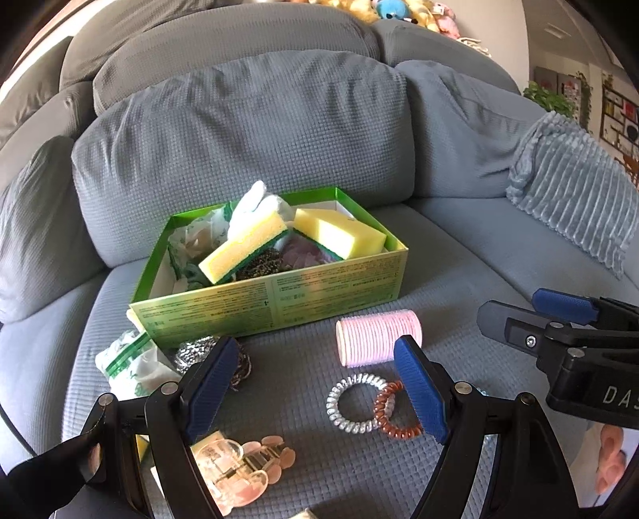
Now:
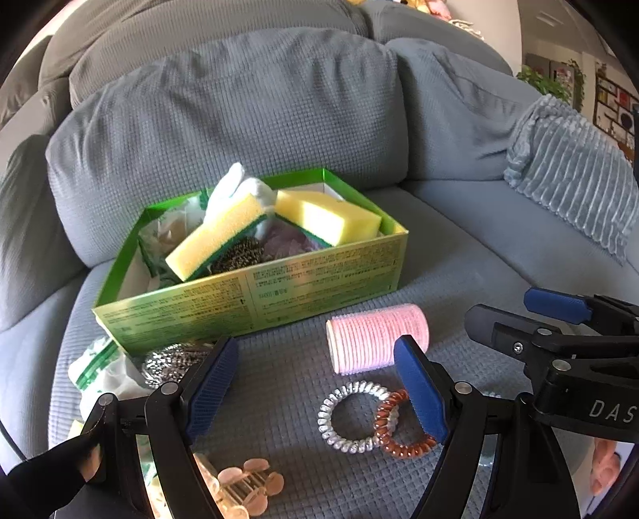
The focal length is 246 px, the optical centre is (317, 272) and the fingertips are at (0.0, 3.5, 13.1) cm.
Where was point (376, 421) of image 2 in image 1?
[375, 405]
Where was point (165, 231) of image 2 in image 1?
[192, 239]
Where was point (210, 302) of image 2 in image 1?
[239, 302]
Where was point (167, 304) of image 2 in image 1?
[201, 303]
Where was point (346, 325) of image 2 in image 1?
[353, 326]
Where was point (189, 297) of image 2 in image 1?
[221, 297]
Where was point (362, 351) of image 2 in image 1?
[365, 348]
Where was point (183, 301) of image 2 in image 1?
[216, 300]
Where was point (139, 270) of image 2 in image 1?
[167, 273]
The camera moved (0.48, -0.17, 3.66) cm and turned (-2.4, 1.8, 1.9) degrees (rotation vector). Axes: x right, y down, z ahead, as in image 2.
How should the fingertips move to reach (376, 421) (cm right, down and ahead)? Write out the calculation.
In image 1: (375, 405)
Lens distortion: too large to triangulate
Depth ≈ 13.0 cm
Right of the camera ≈ 3.7 cm
Down from the camera ≈ 9.4 cm
Offset = (right, down, depth) - fingertips = (3.7, 9.4, 13.0) - (0.0, 3.5, 13.1) = (3.7, 5.9, -0.1) cm
Between the fingers? no
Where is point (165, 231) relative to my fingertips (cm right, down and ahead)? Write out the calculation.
In image 1: (192, 239)
Lens distortion: too large to triangulate
Depth ≈ 23.9 cm
Right of the camera ≈ -17.3 cm
Down from the camera ≈ -4.6 cm
Offset = (right, down, depth) - fingertips = (-17.3, -4.6, 23.9) - (0.0, 3.5, 13.1) = (-17.3, -8.1, 10.8) cm
Between the fingers? no
